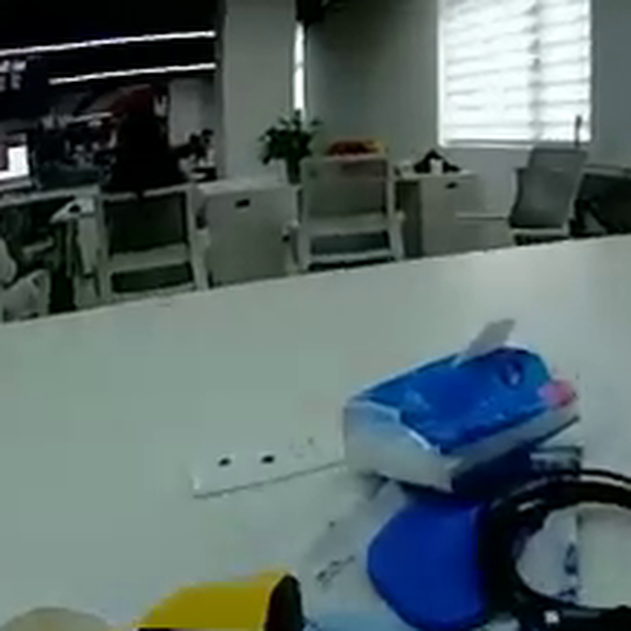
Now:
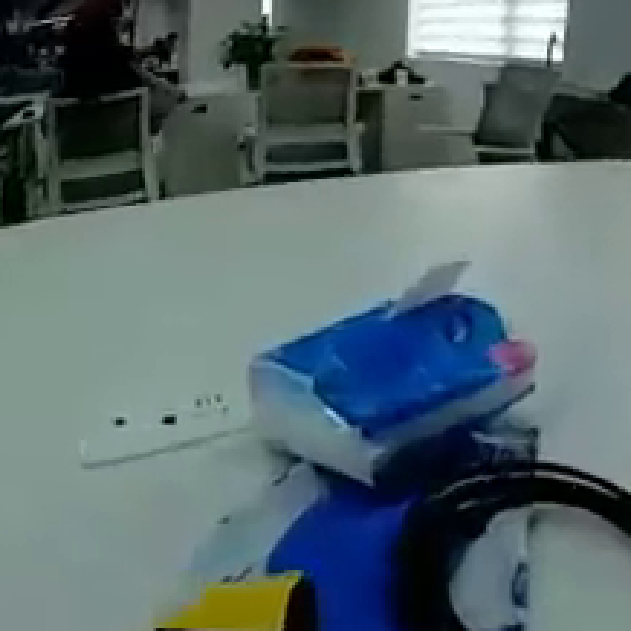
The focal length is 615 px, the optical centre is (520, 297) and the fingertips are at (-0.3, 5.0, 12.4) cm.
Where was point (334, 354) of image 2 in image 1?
[415, 393]
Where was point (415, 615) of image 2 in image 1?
[490, 583]
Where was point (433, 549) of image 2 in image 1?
[501, 538]
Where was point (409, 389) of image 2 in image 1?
[476, 418]
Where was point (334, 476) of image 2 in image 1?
[417, 488]
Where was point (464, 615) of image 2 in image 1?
[529, 581]
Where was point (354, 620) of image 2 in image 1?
[441, 588]
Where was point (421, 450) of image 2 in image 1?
[487, 467]
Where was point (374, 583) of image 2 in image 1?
[456, 562]
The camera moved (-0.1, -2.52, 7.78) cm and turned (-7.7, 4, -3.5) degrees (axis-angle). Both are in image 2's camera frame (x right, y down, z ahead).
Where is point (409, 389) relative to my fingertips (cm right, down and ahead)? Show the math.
In image 1: (476, 418)
Lens distortion: small
With the camera's turn undone = (476, 418) rotated by (7.7, -4, 3.5) degrees = (429, 330)
Shift in y = 330 - 389 = -59 px
Pixels from centre = 330 - 297 = 33 px
Depth = (focal length * move down - pixels from centre * move ahead) / shift = (615 * (-2.52) - 33 * 7.78) / (-59) = (-1549.8 - 256.74) / (-59) = -1806.54 / (-59) = 30.6 cm
Right of the camera ~ -5.7 cm
Down from the camera ~ 4.7 cm
Offset = (right, down, depth) - fingertips = (-5.7, 4.7, 30.6) - (-0.3, 5.0, 12.4) = (-5.4, -0.3, 18.2) cm
Is that point where the fingertips would close? no
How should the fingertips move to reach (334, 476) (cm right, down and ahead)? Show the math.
In image 1: (417, 488)
Lens distortion: large, but it mostly cancels out here
With the camera's turn undone = (417, 488) rotated by (7.7, -4, 3.5) degrees = (367, 395)
Shift in y = 395 - 476 = -81 px
Pixels from centre = 395 - 297 = 98 px
Depth = (focal length * move down - pixels from centre * move ahead) / shift = (615 * (-2.52) - 98 * 7.78) / (-81) = (-1549.8 - 762.44) / (-81) = -2312.24 / (-81) = 28.5 cm
Right of the camera ~ -9.2 cm
Down from the camera ~ 8.8 cm
Offset = (right, down, depth) - fingertips = (-9.2, 8.8, 28.5) - (-0.3, 5.0, 12.4) = (-8.9, 3.8, 16.1) cm
Is that point where the fingertips would close? no
